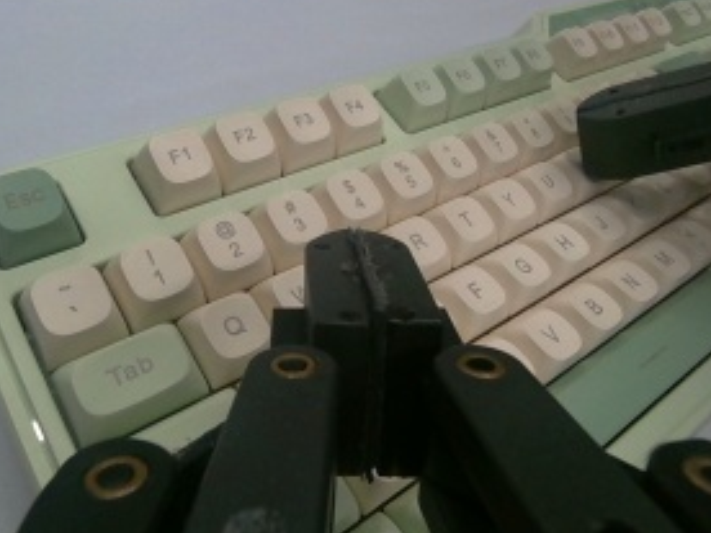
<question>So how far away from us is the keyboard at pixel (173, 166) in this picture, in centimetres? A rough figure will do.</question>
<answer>13 cm</answer>
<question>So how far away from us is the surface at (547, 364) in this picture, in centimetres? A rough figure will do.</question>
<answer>14 cm</answer>
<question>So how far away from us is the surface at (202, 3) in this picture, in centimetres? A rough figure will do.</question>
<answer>24 cm</answer>
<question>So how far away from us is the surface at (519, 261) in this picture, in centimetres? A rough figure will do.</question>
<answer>16 cm</answer>
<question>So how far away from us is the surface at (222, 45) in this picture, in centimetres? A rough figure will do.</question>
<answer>23 cm</answer>
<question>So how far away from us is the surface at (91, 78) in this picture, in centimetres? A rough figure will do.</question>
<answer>20 cm</answer>
